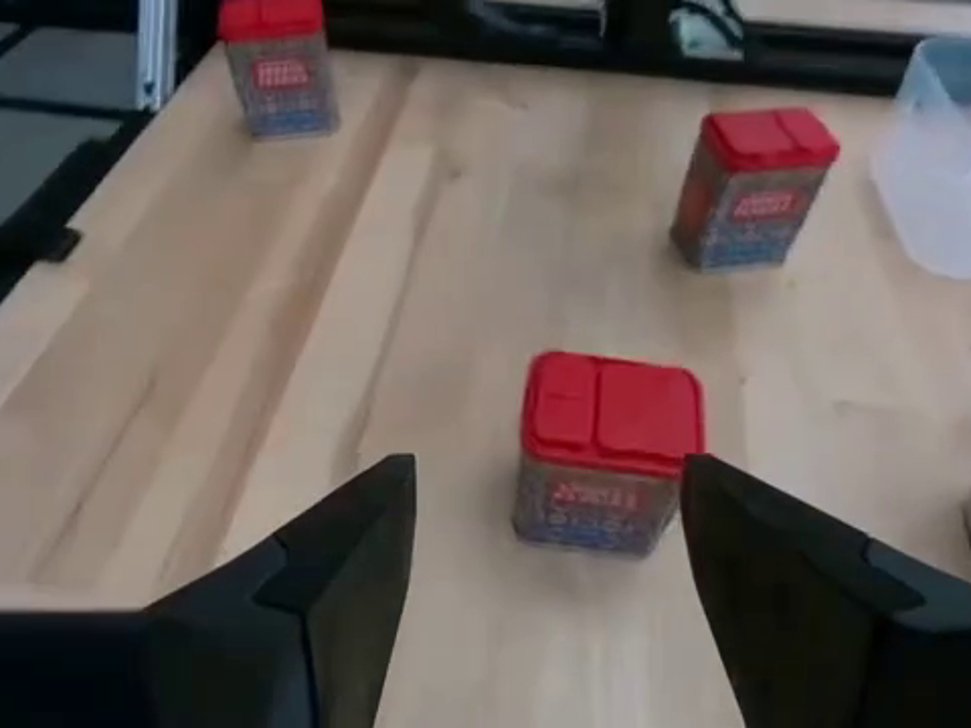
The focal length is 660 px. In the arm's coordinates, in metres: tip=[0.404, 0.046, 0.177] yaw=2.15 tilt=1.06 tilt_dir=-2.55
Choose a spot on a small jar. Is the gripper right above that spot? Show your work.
Small jar: pixel (611, 427)
Going straight down, the gripper lands at: (529, 721)
Gap right in the image ≈ 0.030 m
Gap up in the image ≈ 0.076 m
Image right, in the arm's axes = (cos(yaw), sin(yaw)) = (cos(2.15), sin(2.15)) = (-0.547, 0.837)
Image up, in the arm's axes = (-sin(yaw), cos(yaw)) = (-0.837, -0.547)
Move = gap right × image right + gap up × image up = 0.030 × (-0.547, 0.837) + 0.076 × (-0.837, -0.547) = (-0.080, -0.016) m
Goal = tip + move = (0.404, 0.046) + (-0.080, -0.016) = (0.324, 0.030) m
Distance to move = √((-0.080)² + (-0.016)²) = 0.082 m
Lined up (within 0.02 m)? 0.082 ≥ 0.02, so no
